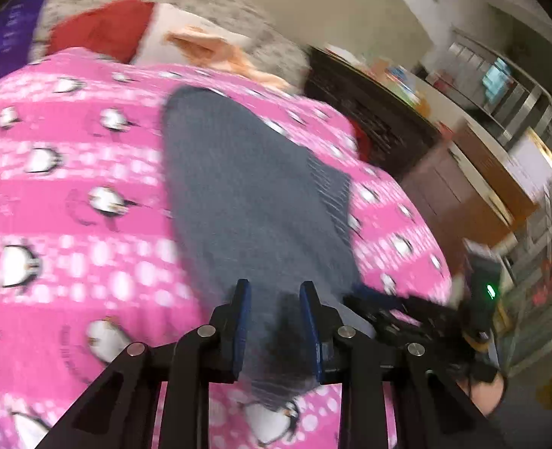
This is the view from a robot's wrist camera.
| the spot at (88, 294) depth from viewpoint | 12.9cm |
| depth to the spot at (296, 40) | 110.2cm |
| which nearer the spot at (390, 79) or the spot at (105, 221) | the spot at (105, 221) |
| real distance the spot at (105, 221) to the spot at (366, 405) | 22.4cm |
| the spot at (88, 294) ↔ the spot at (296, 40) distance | 155.0cm |
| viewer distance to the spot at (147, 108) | 26.6cm |
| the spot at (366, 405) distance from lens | 4.6cm |
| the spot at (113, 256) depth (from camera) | 15.7cm |
